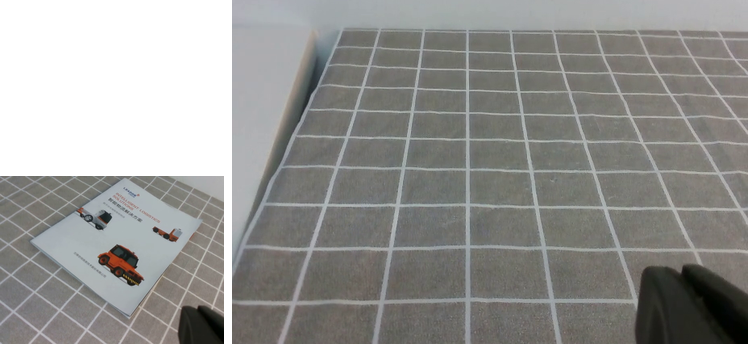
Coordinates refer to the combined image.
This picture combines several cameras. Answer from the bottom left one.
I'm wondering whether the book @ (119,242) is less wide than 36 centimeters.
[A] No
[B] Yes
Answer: [B]
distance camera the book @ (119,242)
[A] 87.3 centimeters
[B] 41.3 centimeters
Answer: [B]
